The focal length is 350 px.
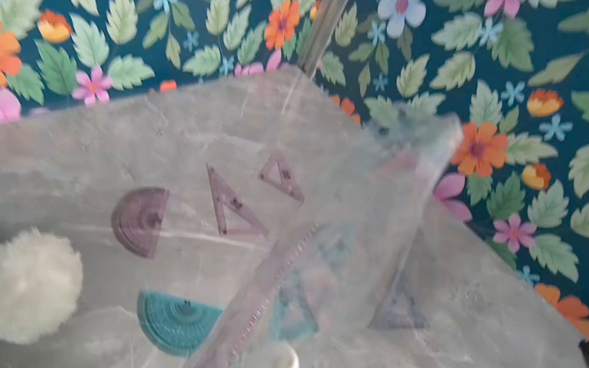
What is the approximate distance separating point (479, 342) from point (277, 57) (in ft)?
1.93

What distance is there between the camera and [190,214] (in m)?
0.42

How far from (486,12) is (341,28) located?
25.4cm

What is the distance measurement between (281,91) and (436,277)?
1.342ft

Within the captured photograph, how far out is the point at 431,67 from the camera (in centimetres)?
68.7

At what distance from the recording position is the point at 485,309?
1.716 feet

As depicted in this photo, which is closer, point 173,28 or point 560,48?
point 173,28

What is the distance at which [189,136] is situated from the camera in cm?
51.1

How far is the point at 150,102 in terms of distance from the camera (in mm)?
527

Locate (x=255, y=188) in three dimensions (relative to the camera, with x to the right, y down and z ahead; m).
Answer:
(-0.060, 0.008, 0.497)

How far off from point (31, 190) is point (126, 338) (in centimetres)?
20.0

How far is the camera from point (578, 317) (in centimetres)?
63.6

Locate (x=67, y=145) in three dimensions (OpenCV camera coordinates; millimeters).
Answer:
(-294, -48, 410)

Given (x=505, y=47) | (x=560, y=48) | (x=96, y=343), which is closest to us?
(x=96, y=343)

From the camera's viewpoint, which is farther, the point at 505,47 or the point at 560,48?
the point at 505,47

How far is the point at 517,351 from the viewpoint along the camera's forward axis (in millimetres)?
495

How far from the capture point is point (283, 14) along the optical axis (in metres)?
0.69

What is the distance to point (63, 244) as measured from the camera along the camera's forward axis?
0.22 meters

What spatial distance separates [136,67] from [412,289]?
507mm

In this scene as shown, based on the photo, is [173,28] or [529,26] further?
[529,26]

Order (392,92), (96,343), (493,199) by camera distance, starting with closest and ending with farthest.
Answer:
(96,343) → (493,199) → (392,92)

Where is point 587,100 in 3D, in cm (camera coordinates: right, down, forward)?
(39.4, -10.3, 57.3)

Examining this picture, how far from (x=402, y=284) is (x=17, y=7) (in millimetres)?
575
